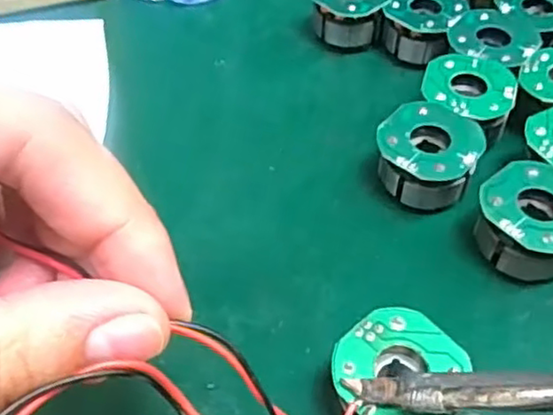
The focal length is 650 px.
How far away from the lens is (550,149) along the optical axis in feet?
0.655

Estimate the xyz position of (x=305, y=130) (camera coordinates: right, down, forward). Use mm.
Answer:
(10, -28, 235)

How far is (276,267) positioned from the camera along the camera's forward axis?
0.657ft

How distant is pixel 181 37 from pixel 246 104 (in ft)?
0.162

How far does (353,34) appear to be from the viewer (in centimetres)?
25.6

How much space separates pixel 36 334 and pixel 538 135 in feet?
0.541

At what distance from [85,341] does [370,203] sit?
0.430 feet

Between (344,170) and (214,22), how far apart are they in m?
0.100

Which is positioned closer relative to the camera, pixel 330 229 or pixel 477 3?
pixel 330 229

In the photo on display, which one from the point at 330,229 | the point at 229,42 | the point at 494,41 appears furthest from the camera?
the point at 229,42

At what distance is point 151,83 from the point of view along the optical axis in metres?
0.246

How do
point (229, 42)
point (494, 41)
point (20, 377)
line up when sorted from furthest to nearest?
point (229, 42)
point (494, 41)
point (20, 377)

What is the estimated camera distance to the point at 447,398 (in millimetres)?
130

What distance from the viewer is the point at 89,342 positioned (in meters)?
0.098

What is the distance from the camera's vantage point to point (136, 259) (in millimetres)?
104

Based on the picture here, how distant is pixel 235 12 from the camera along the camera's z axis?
28.1 cm

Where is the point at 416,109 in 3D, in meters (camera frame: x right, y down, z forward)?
(0.045, -0.032, 0.211)

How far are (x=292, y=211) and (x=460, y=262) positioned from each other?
54mm

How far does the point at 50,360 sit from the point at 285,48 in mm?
196

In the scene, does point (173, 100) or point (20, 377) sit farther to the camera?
point (173, 100)

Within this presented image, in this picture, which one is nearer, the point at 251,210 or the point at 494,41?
the point at 251,210

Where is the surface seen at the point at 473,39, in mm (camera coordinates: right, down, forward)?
(71, -61, 234)

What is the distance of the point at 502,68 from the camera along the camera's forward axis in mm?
223
